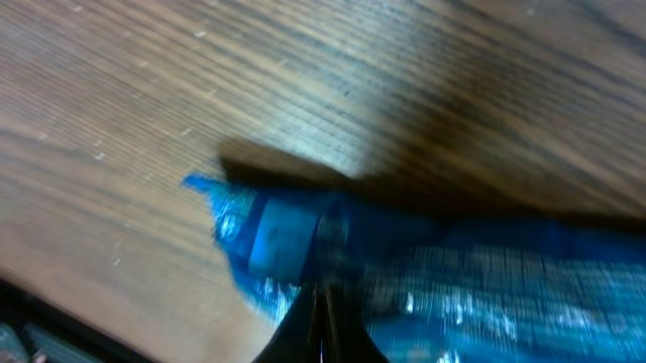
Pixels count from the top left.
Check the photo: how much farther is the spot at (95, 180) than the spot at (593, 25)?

3.6 inches.

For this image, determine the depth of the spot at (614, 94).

3.0 inches.

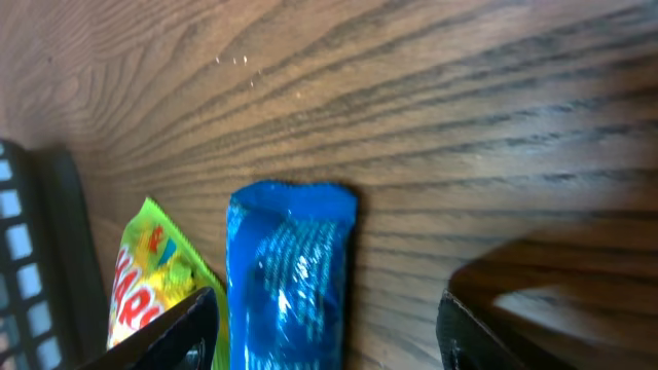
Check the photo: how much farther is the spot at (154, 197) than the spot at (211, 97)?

2.4 inches.

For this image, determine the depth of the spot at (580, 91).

2.7 inches.

